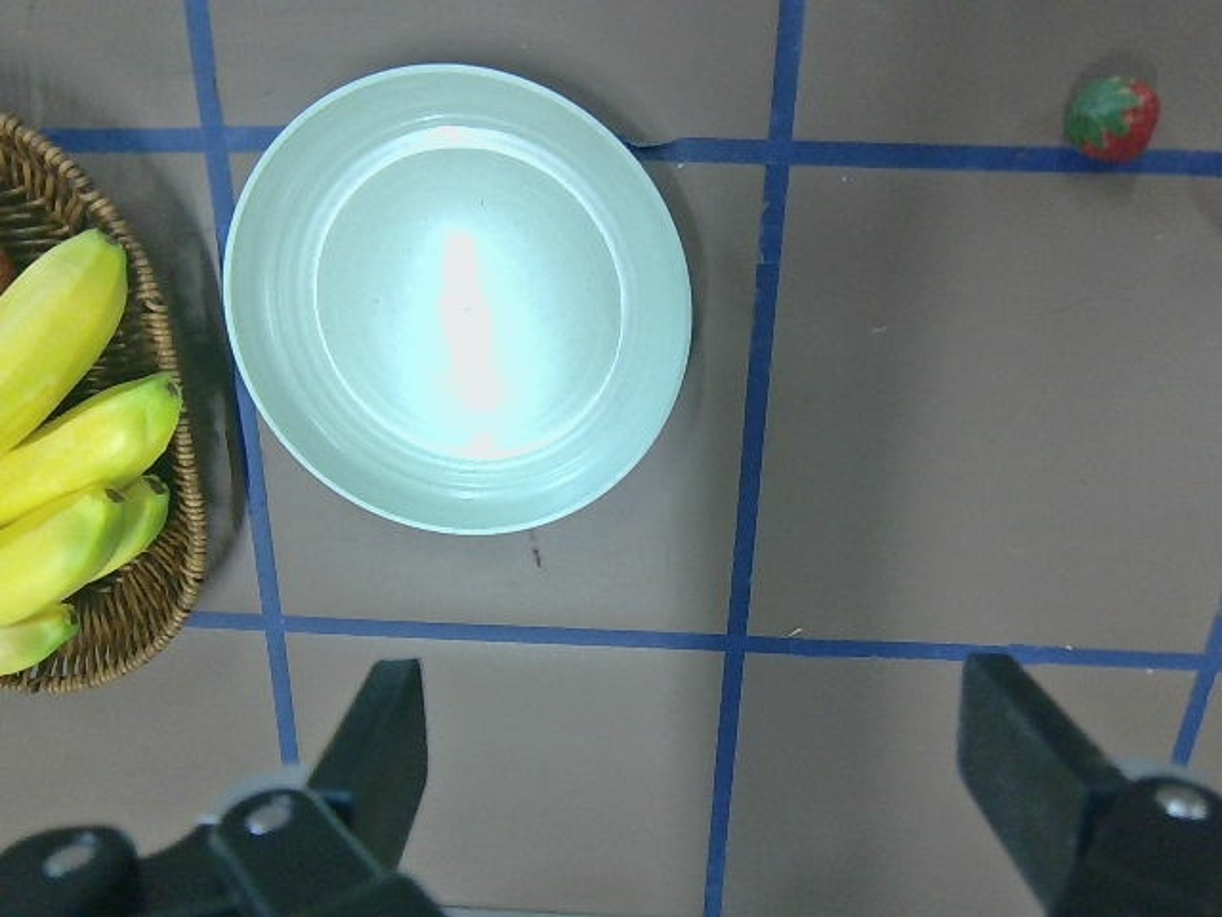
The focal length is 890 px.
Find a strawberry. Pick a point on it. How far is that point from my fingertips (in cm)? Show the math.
Where the fingertips would meet: at (690, 673), depth ≈ 15.9 cm
Strawberry: at (1114, 113), depth ≈ 33.3 cm
Ahead = object depth - fingertip depth = 33.3 - 15.9 = 17.4 cm
Right of the fingertips ≈ 17.1 cm
Down from the fingertips ≈ -16.7 cm
Distance = √(ahead² + right² + down²) = √(17.4² + 17.1² + (-16.7)²) = 29.6 cm
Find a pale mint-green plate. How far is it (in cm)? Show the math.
Location: (461, 291)
Opposite edges: (457, 65), (457, 532)
Span in the image = 532 - 65 = 467 px
Real span ≈ 19.5 cm
Distance from the camera = focal length · real span / span in the image = 890 · 19.5 / 467 = 37.2 cm
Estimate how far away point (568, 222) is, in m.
0.376
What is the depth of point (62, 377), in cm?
34.5
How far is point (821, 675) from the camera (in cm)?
45.9
